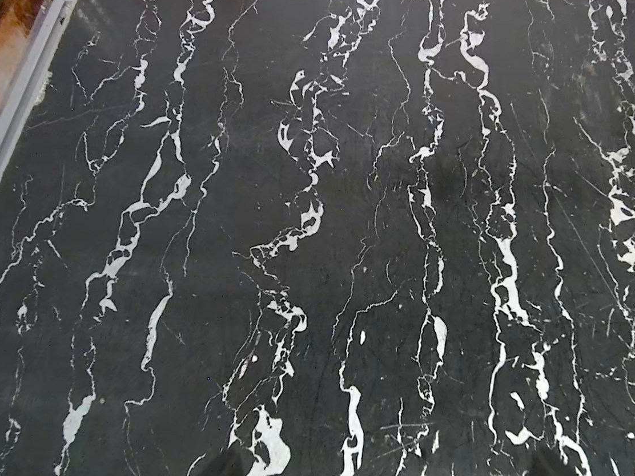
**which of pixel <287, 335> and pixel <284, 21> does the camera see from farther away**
As for pixel <287, 335> and pixel <284, 21>, the farther away is pixel <284, 21>.

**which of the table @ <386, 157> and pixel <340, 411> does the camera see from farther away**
As for the table @ <386, 157> and pixel <340, 411>, the farther away is the table @ <386, 157>.

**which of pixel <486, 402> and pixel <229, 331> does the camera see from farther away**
As for pixel <486, 402> and pixel <229, 331>, the farther away is pixel <229, 331>.

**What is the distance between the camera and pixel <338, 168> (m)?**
Along the camera's viewing axis, pixel <338, 168> is 0.310 m out.

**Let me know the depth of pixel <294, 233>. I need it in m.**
Pixel <294, 233> appears at a camera distance of 0.295 m.

